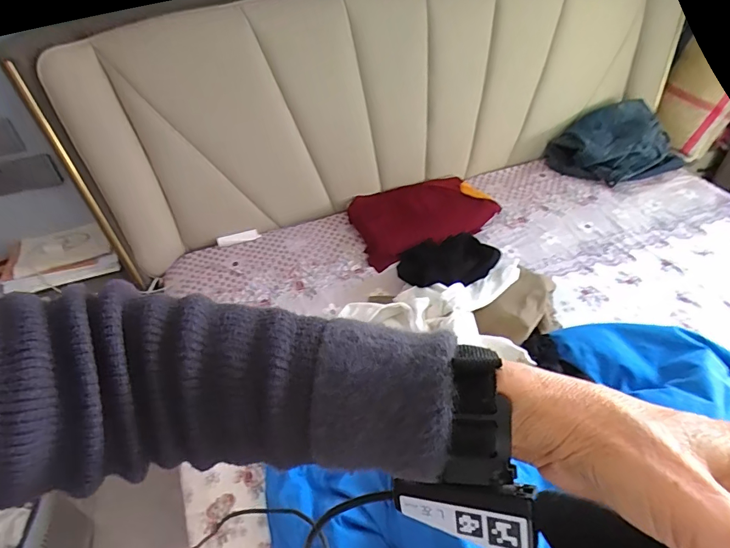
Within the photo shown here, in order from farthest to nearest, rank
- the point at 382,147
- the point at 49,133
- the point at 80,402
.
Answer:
the point at 382,147 → the point at 49,133 → the point at 80,402

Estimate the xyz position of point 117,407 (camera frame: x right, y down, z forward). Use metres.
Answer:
(-0.108, 0.058, 0.189)

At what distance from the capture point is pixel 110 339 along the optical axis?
18.8 cm

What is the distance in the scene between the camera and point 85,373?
177 mm

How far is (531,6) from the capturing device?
4.325ft

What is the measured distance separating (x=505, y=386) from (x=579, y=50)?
1.59 m

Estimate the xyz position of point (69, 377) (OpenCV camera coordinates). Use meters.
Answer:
(-0.120, 0.042, 0.176)

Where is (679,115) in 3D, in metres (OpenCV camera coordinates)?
(1.193, -0.602, 1.638)

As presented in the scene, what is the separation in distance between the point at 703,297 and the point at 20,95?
5.743ft

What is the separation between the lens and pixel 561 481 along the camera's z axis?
0.20 meters

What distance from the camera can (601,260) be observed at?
1239mm

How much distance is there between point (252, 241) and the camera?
1.36 m

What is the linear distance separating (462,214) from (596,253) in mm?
400

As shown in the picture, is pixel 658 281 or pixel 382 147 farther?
pixel 382 147

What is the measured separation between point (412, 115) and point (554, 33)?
1.764 feet

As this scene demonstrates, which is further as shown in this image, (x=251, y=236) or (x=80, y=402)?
(x=251, y=236)

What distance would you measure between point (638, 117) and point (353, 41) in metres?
1.08

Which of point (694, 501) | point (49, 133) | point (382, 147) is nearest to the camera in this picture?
point (694, 501)

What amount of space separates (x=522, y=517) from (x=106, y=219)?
128.2 cm

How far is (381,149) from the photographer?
4.477 ft

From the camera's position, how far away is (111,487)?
1406 mm

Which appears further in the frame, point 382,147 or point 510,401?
point 382,147

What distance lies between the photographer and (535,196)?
1.46 m
